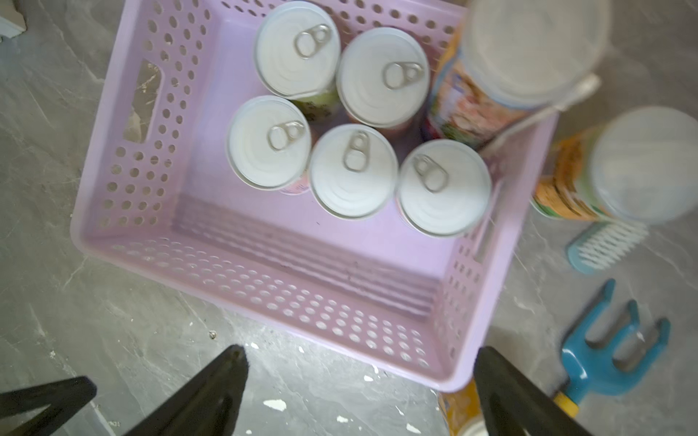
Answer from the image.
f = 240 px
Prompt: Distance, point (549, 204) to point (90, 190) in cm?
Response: Point (549, 204) and point (90, 190) sit about 40.4 centimeters from each other.

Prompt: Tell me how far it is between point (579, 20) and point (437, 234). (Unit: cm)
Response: The estimated distance from point (437, 234) to point (579, 20) is 13.9 centimeters.

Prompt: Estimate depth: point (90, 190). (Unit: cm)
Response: Point (90, 190) sits 20.1 centimeters from the camera.

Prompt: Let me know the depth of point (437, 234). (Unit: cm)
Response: Seen from the camera, point (437, 234) lies at a depth of 20.6 centimeters.

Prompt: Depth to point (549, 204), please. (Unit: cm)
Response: Point (549, 204) is at a depth of 23.4 centimeters.

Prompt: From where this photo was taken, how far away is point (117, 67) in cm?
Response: The camera sees point (117, 67) at a depth of 19.8 centimeters.

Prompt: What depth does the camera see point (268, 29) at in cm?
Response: From the lens, point (268, 29) is about 20.8 centimeters away.

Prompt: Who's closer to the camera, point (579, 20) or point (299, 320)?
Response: Of point (299, 320) and point (579, 20), the one nearer the lens is point (579, 20).

